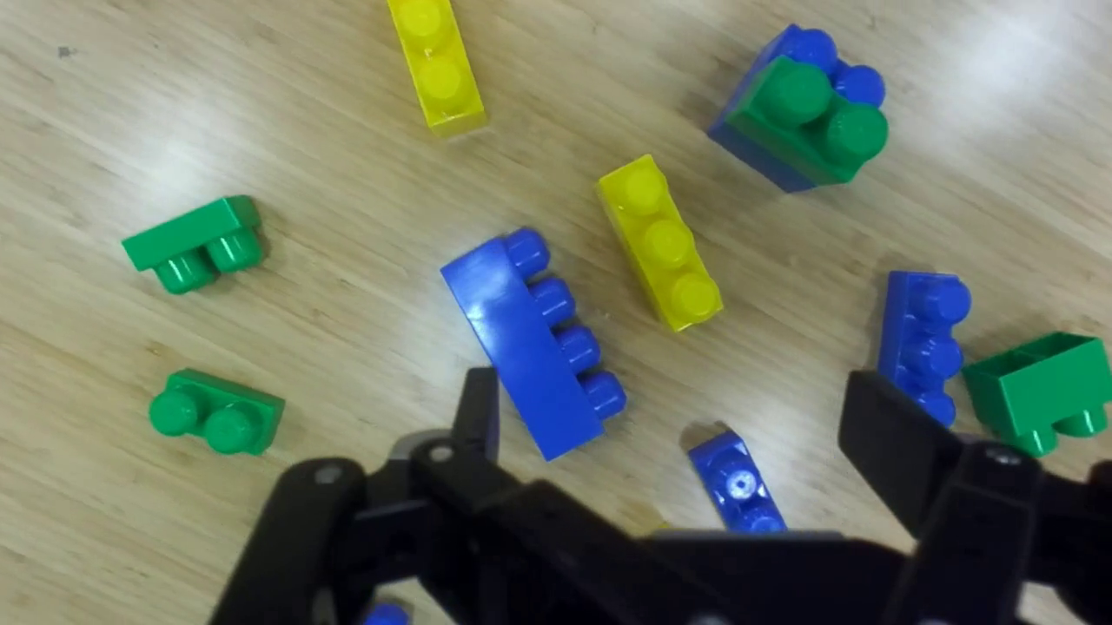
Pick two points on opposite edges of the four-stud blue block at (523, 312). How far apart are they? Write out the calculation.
Actual size ≈ 12.6 cm
Opposite edges: (485, 243), (592, 438)
Size in pixels = √((592 − 485)² + (438 − 243)²) = 222 px
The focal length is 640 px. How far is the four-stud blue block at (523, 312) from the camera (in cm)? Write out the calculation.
Depth = focal length × actual size / size in pixels = 640 × 12.6 / 222 = 36.3 cm
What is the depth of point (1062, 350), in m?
0.378
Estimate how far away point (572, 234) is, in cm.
38.2
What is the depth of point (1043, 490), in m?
0.113
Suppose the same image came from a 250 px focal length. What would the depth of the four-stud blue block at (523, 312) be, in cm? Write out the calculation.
Depth = focal length × actual size / size in pixels = 250 × 12.6 / 222 = 14.2 cm
